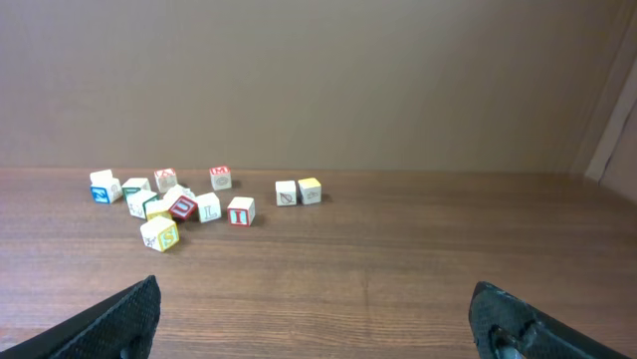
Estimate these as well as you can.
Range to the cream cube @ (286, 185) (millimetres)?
approx. 506 millimetres

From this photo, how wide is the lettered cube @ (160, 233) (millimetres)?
approx. 46 millimetres

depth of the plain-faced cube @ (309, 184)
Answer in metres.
approx. 0.510 metres

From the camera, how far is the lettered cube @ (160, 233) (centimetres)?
approx. 39.3 centimetres

